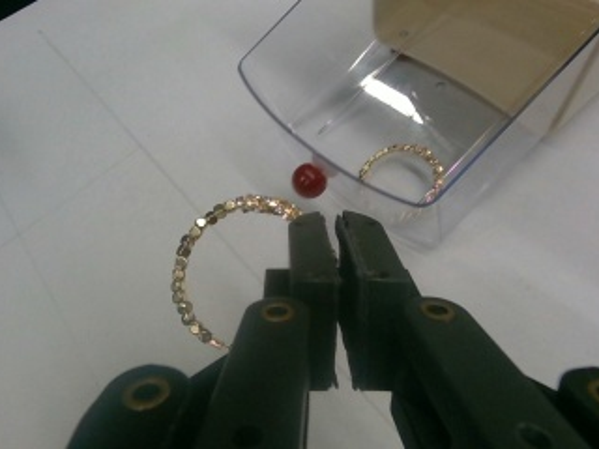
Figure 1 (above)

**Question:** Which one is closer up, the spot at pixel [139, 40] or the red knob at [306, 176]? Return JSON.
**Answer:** {"estimate": "red knob at [306, 176]"}

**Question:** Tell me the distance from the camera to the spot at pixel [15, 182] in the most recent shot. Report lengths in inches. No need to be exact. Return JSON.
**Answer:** {"estimate_in": 11}

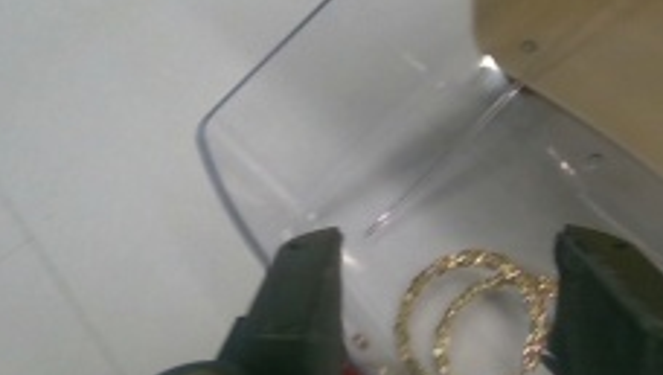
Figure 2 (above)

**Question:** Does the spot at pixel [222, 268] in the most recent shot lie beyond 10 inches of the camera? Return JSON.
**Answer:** {"estimate": false}

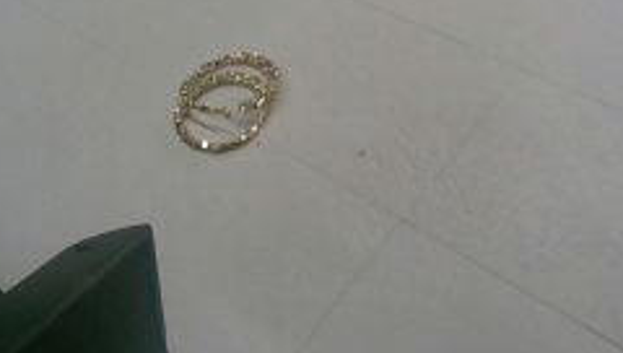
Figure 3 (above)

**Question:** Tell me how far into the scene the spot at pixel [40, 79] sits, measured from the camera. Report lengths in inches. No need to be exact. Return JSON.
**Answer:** {"estimate_in": 12}

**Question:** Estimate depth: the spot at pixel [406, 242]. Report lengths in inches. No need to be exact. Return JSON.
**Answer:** {"estimate_in": 8}

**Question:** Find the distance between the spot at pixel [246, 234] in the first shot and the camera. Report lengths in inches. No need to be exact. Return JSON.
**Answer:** {"estimate_in": 9}

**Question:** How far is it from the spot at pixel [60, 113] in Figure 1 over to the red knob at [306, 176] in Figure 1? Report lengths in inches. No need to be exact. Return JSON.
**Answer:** {"estimate_in": 8}

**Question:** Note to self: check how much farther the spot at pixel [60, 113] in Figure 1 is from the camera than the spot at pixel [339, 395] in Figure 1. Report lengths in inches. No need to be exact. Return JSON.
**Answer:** {"estimate_in": 5}

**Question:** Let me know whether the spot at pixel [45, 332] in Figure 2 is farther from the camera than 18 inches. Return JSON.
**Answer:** {"estimate": false}

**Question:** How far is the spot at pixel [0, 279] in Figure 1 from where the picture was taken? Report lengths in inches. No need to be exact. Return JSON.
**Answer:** {"estimate_in": 9}

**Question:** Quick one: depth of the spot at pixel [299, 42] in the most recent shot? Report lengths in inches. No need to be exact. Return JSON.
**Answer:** {"estimate_in": 11}

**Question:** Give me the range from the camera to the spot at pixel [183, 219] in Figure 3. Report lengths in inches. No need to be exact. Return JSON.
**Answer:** {"estimate_in": 9}

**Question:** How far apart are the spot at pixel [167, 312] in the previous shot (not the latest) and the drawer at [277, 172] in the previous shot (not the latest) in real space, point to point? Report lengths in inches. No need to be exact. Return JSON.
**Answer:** {"estimate_in": 2}

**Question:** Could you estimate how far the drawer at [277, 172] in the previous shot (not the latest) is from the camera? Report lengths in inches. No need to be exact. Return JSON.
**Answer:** {"estimate_in": 9}

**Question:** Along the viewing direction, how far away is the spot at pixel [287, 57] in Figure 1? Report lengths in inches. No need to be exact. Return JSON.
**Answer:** {"estimate_in": 11}

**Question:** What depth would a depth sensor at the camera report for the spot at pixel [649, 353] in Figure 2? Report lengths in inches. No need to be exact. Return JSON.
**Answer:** {"estimate_in": 3}

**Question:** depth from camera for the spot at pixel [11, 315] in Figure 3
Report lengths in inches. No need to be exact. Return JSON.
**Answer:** {"estimate_in": 3}

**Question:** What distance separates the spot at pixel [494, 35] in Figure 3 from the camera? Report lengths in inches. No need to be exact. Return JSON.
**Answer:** {"estimate_in": 10}

